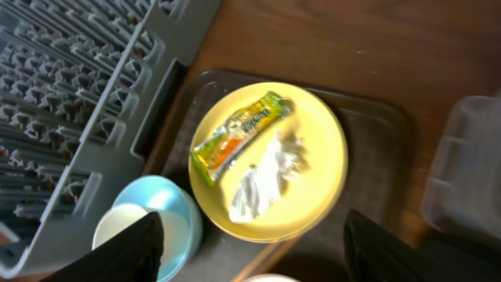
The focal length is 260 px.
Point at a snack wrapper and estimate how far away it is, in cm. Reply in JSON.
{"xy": [214, 153], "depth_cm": 31.6}
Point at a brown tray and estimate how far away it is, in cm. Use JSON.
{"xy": [230, 258], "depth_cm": 29.4}
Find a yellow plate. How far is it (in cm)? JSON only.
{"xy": [310, 196], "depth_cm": 27.7}
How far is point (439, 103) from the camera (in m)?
0.266
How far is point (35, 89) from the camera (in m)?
0.474
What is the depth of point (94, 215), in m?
0.323
